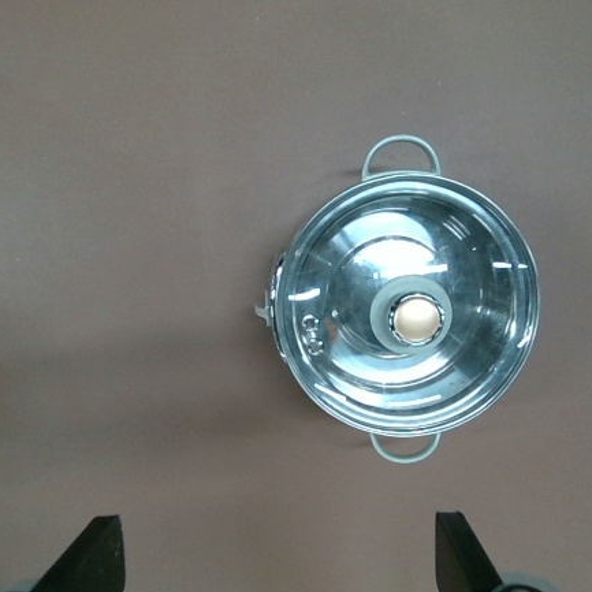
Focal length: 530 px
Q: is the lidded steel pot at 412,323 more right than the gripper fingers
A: yep
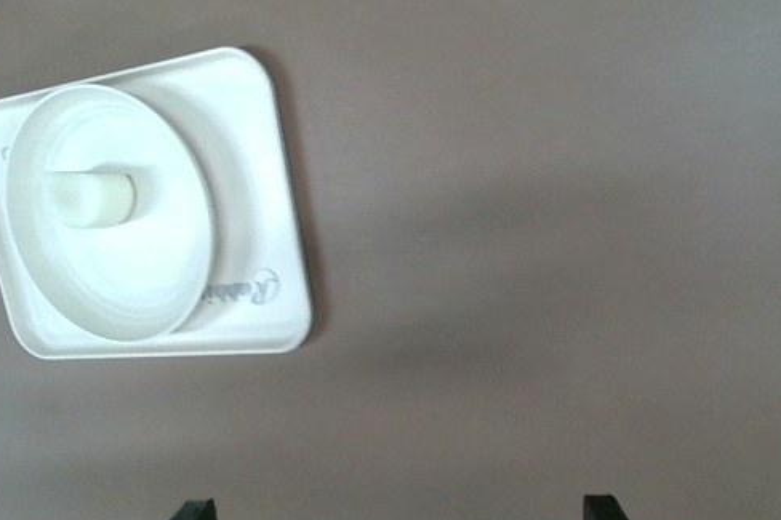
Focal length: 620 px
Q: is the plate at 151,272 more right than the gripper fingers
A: nope
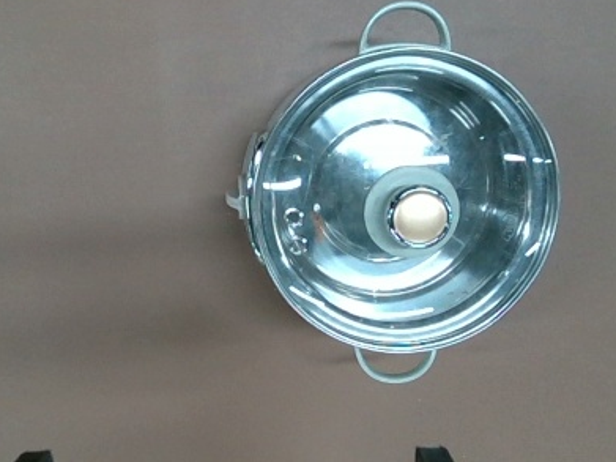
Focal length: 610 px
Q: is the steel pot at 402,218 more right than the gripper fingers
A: yep
